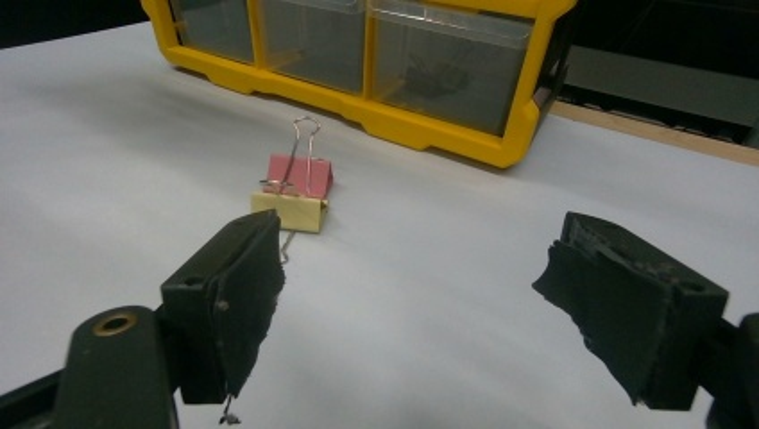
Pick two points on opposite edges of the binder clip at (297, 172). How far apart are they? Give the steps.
Real size ≈ 4.4 cm
Opposite edges: (271, 160), (329, 188)
Apparent size = √((329 - 271)² + (188 - 160)²) = 64 px
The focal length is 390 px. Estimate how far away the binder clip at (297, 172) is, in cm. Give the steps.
Depth = focal length × real size / apparent size = 390 × 4.4 / 64 = 26.8 cm
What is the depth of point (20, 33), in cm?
62.4
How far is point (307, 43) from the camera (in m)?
0.331
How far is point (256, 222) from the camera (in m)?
0.090
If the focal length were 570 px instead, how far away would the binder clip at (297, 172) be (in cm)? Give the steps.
Depth = focal length × real size / apparent size = 570 × 4.4 / 64 = 39.2 cm
